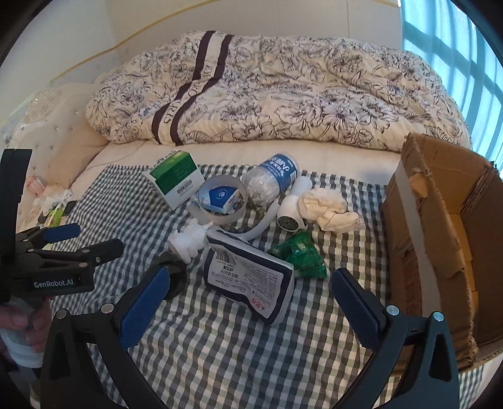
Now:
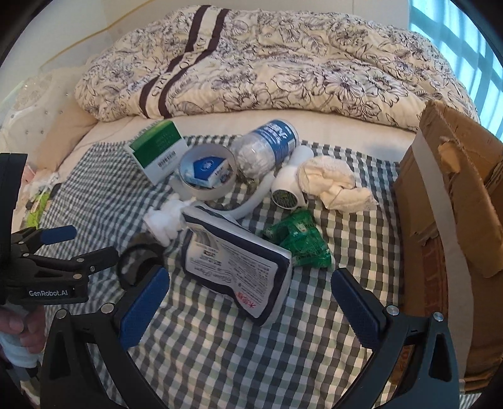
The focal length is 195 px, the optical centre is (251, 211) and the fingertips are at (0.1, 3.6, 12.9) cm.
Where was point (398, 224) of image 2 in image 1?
[385, 240]
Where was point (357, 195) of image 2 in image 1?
[346, 219]
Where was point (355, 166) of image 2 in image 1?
[348, 192]
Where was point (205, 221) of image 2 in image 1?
[225, 241]
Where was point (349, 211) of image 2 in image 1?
[341, 232]
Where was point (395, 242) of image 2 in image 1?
[382, 255]
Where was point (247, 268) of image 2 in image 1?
[259, 278]
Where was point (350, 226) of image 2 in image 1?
[342, 244]
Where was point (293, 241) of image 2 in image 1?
[295, 257]
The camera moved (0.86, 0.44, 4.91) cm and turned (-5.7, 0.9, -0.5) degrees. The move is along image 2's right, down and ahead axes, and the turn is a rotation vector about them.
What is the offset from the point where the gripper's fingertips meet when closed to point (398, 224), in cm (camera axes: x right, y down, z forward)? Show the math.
In image 1: (385, 240)
Lens distortion: too large to triangulate
Depth by eye ≈ 19.5 cm
Right of the camera ≈ 18.7 cm
Down from the camera ≈ 1.7 cm
From the fingertips = (right, down, depth) - fingertips = (18.7, 1.7, 19.5) - (0.1, 3.6, 12.9) = (18.6, -1.9, 6.6) cm
Is that point where the fingertips would close? no
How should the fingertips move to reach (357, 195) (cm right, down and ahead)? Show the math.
In image 1: (346, 219)
Lens distortion: noticeable, but triangulation still works here
With the camera's turn undone = (346, 219) rotated by (5.7, -0.9, 0.5) degrees = (342, 200)
Shift in x = 342 - 357 = -15 px
Pixels from centre = 342 - 251 = 91 px
Depth = (focal length * move right - pixels from centre * move ahead) / shift = (195 * 0.86 - 91 * 4.91) / (-15) = (167.7 - 446.81) / (-15) = -279.11 / (-15) = 18.6 cm
Right of the camera ≈ 11.4 cm
Down from the camera ≈ -1.7 cm
From the fingertips = (right, down, depth) - fingertips = (11.4, -1.7, 18.6) - (0.1, 3.6, 12.9) = (11.3, -5.3, 5.7) cm
Is that point where the fingertips would close? no
